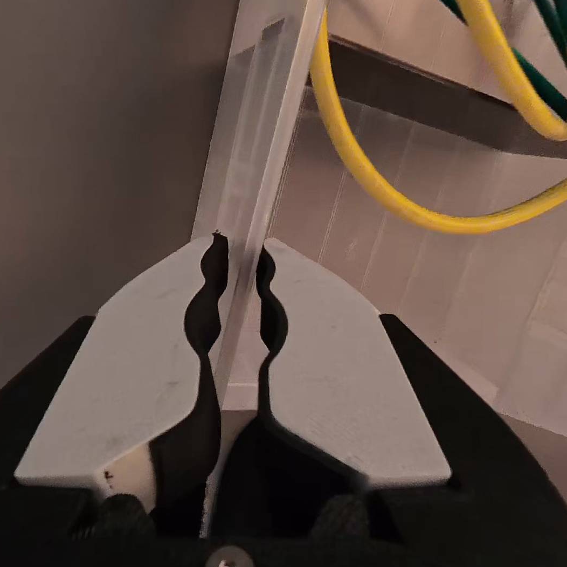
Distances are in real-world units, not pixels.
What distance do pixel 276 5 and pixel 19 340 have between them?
0.177m

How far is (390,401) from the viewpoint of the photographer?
0.078m

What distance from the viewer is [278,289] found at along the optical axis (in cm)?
10.3

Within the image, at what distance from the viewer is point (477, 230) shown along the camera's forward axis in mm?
155

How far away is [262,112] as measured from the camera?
5.30 inches

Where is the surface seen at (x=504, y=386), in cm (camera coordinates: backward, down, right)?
(-28.6, 6.3, 13.5)

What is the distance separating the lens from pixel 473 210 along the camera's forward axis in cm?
28.0

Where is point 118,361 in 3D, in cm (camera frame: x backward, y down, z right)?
(-8.1, 1.5, -3.2)

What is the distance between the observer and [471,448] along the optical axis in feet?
0.235

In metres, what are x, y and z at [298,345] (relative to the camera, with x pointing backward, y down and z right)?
(-0.088, 0.012, 0.002)

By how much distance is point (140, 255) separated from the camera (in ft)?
0.667

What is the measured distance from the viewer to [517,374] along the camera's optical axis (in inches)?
11.05

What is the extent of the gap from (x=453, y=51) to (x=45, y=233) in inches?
8.87

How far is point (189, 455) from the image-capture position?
7.0 cm
